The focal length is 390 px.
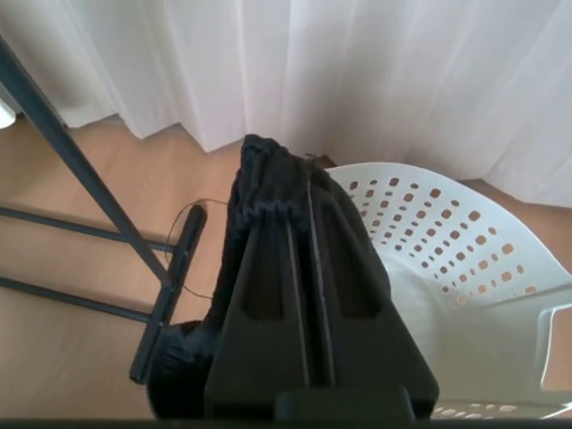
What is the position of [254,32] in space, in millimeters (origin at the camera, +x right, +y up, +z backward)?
(-60, 342, -727)

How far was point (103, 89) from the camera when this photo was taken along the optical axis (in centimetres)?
93.9

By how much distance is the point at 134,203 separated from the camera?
0.94m

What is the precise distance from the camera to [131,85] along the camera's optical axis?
85.6 cm

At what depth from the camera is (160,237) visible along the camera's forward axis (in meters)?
0.90

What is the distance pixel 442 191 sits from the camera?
64.6 centimetres

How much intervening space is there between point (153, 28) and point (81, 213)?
46.7 cm

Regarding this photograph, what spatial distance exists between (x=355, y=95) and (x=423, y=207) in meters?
0.27

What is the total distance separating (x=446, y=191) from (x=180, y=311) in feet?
1.87

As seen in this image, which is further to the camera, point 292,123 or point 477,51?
point 292,123

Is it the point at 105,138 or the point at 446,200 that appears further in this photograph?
the point at 105,138

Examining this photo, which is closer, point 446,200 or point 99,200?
point 99,200

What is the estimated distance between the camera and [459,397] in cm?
59.2

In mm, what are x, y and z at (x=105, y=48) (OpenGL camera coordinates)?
(-363, 334, -762)

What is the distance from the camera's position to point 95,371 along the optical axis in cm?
75.4

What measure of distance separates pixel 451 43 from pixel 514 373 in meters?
0.51

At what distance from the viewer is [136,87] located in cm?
86.7

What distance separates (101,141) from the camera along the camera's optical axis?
102.7 centimetres

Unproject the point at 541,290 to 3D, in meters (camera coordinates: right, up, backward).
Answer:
(0.363, -0.108, -0.567)

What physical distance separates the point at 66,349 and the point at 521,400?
2.608 feet

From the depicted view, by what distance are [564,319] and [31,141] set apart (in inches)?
53.78

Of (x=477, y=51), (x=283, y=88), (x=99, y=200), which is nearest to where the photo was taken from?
(x=99, y=200)

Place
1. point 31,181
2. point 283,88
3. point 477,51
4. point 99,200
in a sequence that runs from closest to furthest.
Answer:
point 99,200 → point 477,51 → point 283,88 → point 31,181
